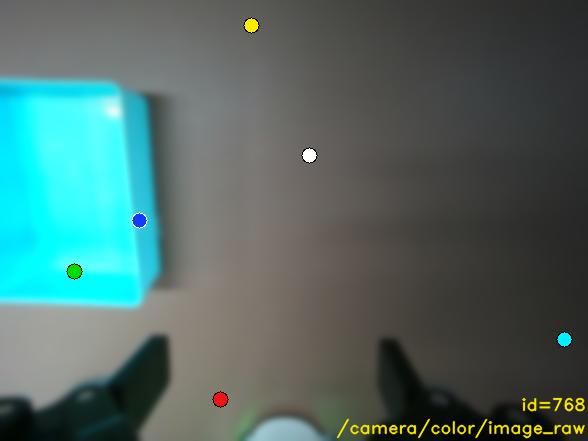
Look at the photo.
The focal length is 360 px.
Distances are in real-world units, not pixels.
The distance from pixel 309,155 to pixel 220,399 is 506 millimetres.
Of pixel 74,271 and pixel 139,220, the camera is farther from pixel 74,271.
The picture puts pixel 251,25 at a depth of 522 millimetres.
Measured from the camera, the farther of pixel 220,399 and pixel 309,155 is pixel 220,399.
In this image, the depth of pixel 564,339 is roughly 648 millimetres.
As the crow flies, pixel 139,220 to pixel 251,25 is 334 millimetres.
